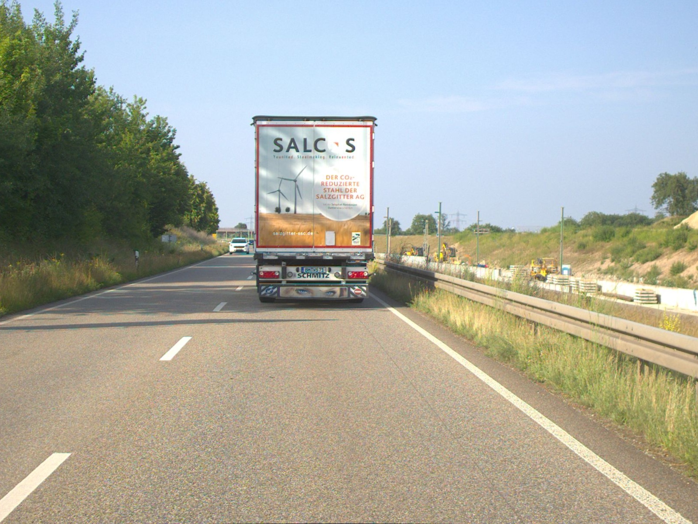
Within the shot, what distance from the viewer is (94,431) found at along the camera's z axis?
1165 cm

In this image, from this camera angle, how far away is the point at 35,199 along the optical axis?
50.1 metres

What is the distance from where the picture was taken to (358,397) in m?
14.4

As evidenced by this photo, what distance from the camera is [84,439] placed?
36.6ft

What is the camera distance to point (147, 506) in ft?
27.9

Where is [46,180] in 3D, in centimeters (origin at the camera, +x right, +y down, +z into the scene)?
(-1029, -276, 5067)

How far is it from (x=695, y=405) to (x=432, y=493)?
3158mm

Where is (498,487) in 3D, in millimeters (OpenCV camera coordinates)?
(929, 1392, 9327)

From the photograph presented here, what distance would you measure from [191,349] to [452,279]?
39.7 feet

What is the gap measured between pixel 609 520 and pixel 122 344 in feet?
44.4

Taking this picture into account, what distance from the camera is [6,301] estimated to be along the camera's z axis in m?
29.0

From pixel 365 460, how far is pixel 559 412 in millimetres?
3331

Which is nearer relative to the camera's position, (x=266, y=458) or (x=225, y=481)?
(x=225, y=481)

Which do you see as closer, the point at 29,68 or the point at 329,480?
the point at 329,480

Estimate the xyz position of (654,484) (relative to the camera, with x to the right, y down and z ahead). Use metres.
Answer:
(1.93, 1.40, 9.50)

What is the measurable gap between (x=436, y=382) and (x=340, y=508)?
294 inches

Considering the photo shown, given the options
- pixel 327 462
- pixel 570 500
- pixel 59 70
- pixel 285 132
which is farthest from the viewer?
pixel 59 70

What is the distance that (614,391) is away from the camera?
13241 millimetres

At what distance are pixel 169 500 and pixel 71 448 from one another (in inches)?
93.9

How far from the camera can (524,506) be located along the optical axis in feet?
27.9

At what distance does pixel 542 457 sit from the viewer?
34.6 ft

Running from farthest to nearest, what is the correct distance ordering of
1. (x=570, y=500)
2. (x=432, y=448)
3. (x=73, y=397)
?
(x=73, y=397) → (x=432, y=448) → (x=570, y=500)

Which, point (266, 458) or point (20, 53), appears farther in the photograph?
point (20, 53)
